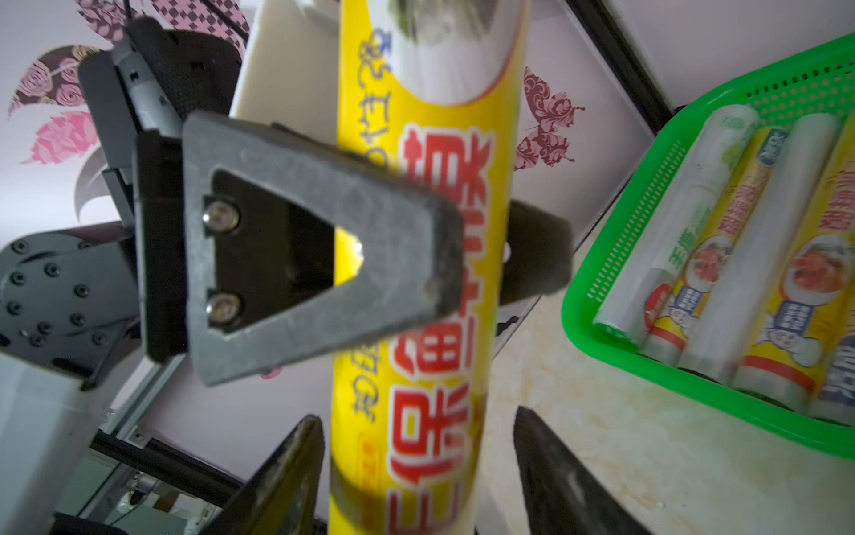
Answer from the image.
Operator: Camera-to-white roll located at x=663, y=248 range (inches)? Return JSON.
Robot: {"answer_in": 12.6}
